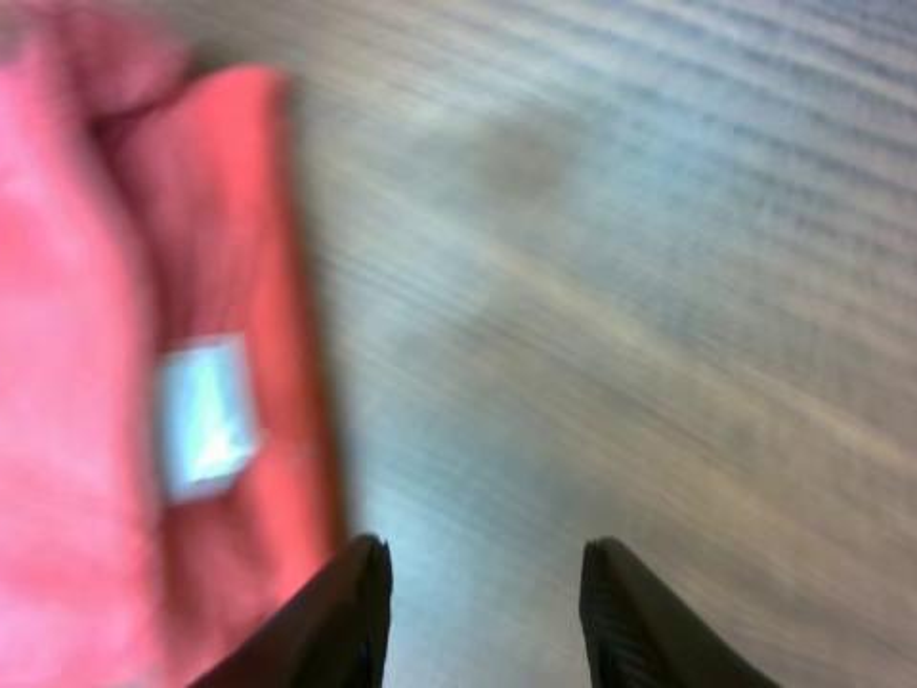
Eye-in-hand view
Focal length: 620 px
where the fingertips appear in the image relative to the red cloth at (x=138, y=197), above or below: Below.
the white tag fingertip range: 0.110 m.
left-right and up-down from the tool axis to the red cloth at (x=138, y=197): Left: 0.096 m, then up: 0.036 m.
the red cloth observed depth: 0.171 m.
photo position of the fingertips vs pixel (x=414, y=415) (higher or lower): Lower.
